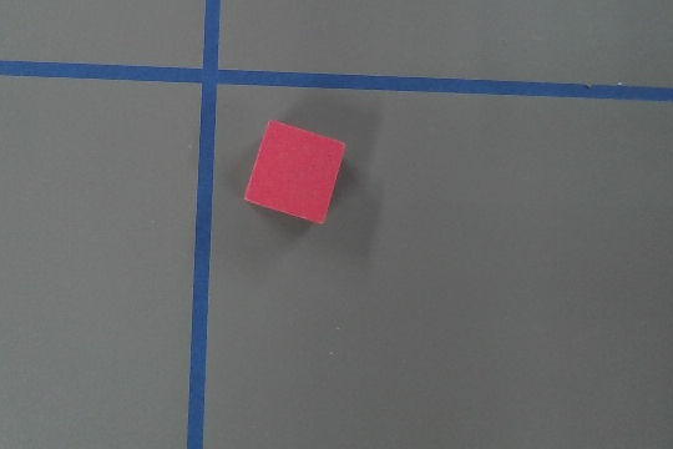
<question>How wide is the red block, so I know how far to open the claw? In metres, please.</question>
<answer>0.048 m.</answer>
